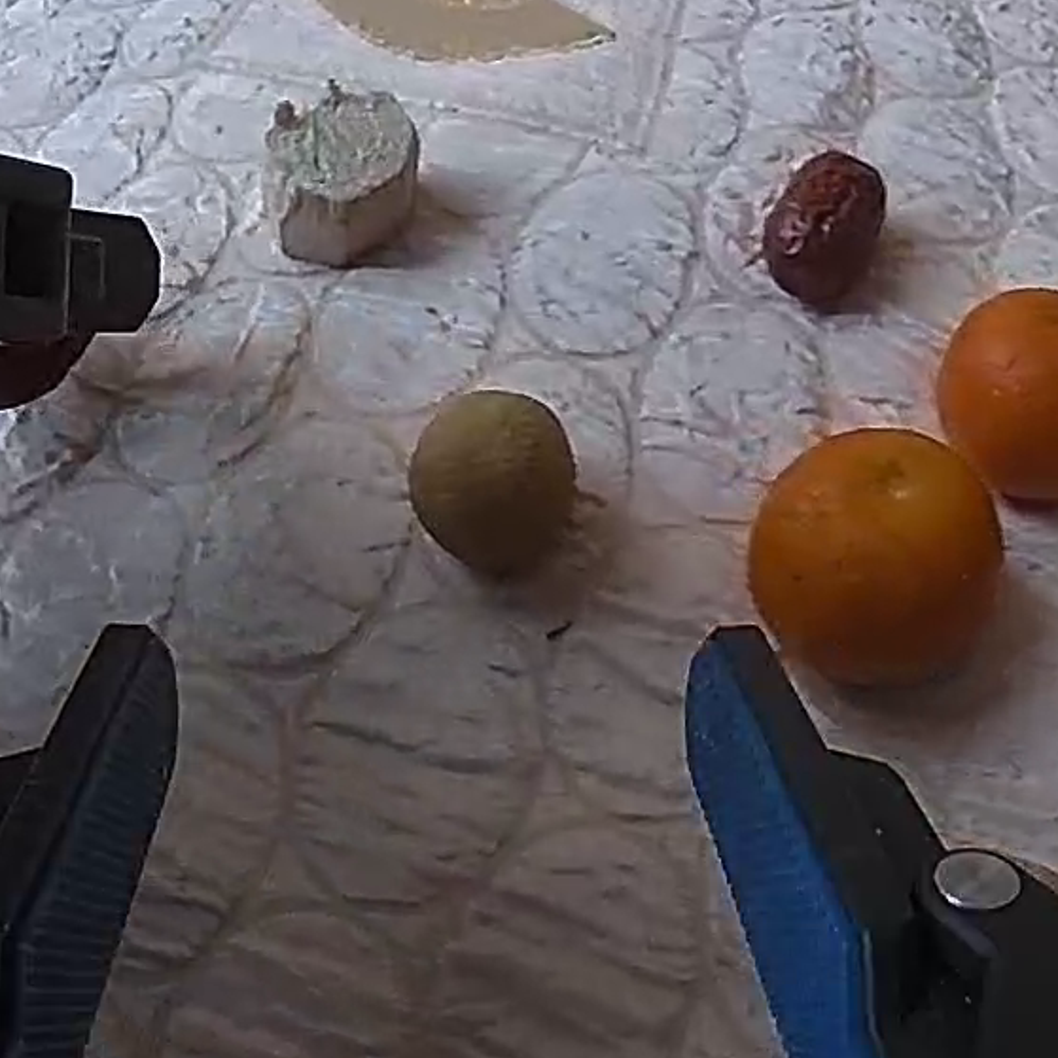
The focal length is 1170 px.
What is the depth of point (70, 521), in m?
0.180
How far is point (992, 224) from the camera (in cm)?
20.1
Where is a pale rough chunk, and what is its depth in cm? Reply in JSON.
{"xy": [345, 165], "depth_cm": 20.4}
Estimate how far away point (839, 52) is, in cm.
23.7
